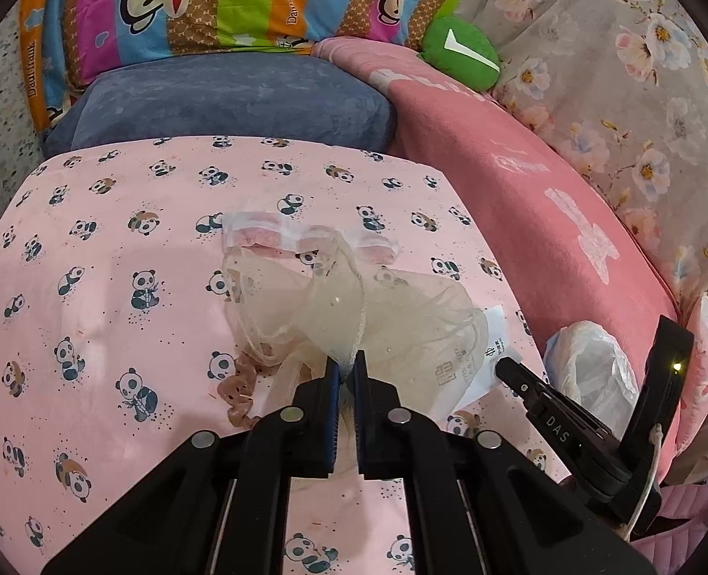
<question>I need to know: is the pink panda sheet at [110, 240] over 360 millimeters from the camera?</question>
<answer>No</answer>
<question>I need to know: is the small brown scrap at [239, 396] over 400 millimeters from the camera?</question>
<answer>No</answer>
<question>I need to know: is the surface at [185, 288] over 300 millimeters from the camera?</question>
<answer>No</answer>
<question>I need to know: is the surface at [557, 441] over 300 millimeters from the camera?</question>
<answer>No</answer>
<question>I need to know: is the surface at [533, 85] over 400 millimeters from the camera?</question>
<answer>Yes</answer>
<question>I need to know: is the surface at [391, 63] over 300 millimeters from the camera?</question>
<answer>Yes</answer>
